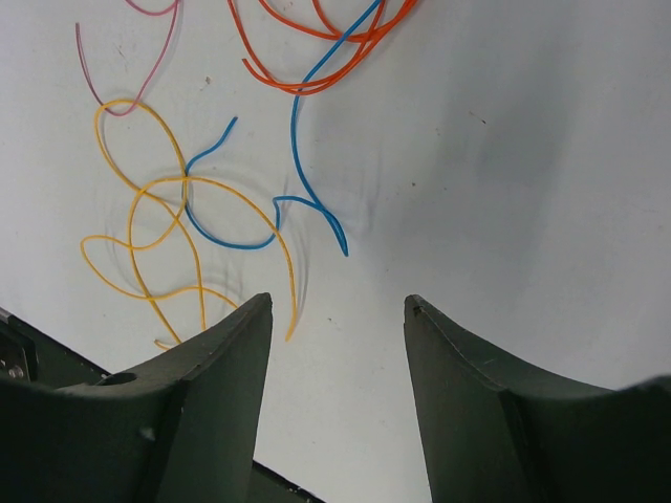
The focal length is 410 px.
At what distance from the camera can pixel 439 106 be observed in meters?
0.169

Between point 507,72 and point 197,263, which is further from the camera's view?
point 197,263

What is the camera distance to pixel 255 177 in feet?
0.729

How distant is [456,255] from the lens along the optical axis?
18.3 centimetres

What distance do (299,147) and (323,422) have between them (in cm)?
16.4

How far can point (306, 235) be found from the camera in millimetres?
218

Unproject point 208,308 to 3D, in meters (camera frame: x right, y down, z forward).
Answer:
(-0.087, 0.036, 0.269)

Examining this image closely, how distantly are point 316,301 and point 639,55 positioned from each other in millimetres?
173

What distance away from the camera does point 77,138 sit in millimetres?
283

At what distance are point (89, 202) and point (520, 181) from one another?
0.946ft

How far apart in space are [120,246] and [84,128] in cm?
8.4

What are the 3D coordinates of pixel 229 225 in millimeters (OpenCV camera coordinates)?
(-65, -17, 240)

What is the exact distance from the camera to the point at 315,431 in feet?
0.841

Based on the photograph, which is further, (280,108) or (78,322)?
(78,322)

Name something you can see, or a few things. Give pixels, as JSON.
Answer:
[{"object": "blue cable", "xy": [298, 157]}, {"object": "yellow-orange cable", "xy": [157, 225]}]

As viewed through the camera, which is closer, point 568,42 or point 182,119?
point 568,42

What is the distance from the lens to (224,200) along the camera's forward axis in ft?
0.777

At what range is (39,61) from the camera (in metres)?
0.279
